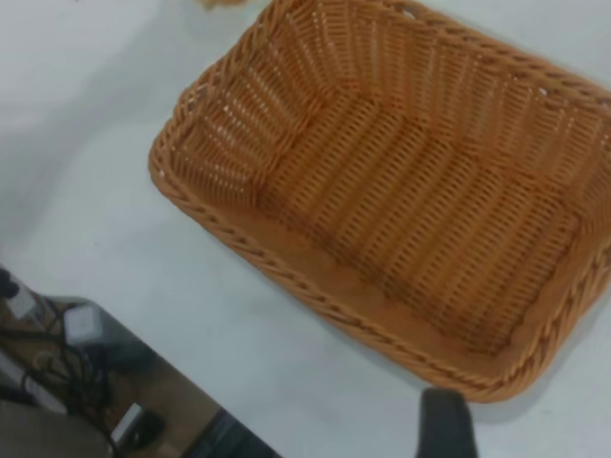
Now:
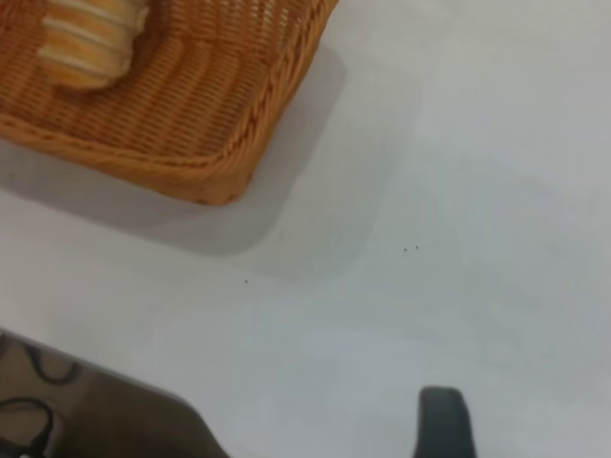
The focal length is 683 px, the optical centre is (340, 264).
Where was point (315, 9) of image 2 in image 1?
out of view
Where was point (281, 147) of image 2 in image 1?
hidden
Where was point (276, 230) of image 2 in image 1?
[540, 406]
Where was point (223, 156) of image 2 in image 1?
[503, 383]
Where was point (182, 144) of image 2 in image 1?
[457, 290]
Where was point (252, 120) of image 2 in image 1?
[542, 341]
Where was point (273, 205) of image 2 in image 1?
[542, 375]
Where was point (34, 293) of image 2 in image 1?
[298, 416]
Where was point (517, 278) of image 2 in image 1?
out of view
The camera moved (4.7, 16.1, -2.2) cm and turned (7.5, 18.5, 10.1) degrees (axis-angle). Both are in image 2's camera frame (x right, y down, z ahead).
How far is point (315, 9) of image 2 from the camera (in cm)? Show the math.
In image 1: out of view, so can't triangulate
Depth ~ 43.0 cm
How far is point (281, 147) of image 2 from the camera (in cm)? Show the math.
In image 1: hidden, so can't triangulate
Depth ~ 49.5 cm
